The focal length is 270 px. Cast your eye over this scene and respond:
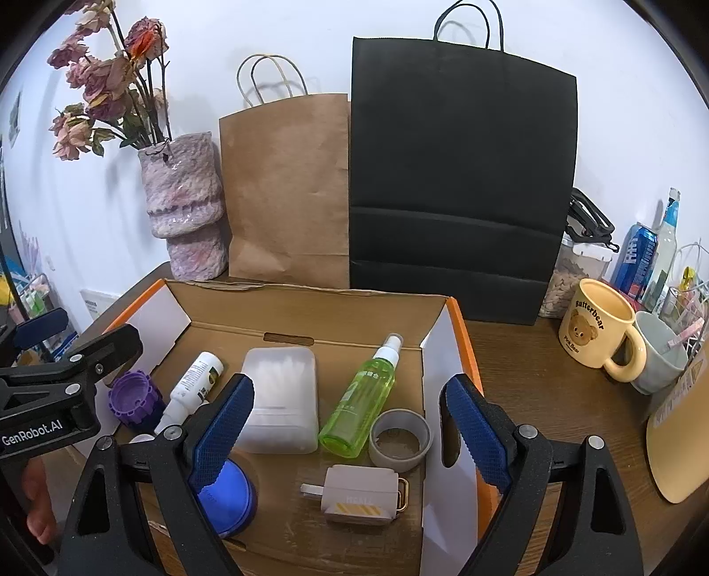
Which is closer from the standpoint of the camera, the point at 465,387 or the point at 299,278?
the point at 465,387

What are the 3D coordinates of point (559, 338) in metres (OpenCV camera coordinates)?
(0.274, 0.051, 0.279)

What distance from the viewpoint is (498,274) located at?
285mm

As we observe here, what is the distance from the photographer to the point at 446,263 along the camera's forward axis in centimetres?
29.3

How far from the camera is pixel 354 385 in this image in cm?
20.5

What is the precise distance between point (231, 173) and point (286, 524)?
42.2cm

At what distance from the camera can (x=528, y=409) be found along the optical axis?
0.670 ft

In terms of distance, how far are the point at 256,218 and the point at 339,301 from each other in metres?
0.20

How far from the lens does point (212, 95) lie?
12.20 inches

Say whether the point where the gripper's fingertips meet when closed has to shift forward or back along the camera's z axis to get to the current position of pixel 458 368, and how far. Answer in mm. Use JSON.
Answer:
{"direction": "forward", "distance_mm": 50}

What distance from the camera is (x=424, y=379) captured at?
0.768ft

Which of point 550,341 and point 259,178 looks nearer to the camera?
point 550,341

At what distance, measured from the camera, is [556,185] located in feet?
0.69

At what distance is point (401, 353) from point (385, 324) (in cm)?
3.7

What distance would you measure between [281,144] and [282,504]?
378 millimetres

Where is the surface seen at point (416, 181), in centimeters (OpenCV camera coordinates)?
(6.7, -12.1, 25.4)

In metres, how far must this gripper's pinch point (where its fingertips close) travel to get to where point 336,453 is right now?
0.09

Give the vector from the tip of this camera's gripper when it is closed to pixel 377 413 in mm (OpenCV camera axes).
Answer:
(19, 49, 64)

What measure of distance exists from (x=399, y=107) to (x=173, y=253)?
0.38 m

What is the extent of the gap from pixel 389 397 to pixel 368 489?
0.10 meters

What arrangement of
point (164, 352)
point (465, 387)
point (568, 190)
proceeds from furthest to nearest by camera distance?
point (164, 352) → point (568, 190) → point (465, 387)

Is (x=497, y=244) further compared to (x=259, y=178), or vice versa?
(x=259, y=178)

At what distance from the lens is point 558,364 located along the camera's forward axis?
0.797 ft

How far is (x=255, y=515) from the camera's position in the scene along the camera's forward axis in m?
0.14

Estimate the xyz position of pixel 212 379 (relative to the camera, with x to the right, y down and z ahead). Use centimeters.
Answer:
(-12.9, 7.4, 22.3)

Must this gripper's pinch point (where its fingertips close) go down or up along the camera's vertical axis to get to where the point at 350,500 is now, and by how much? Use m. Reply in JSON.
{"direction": "down", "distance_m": 0.077}

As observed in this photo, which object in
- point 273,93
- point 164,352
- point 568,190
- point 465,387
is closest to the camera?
point 465,387
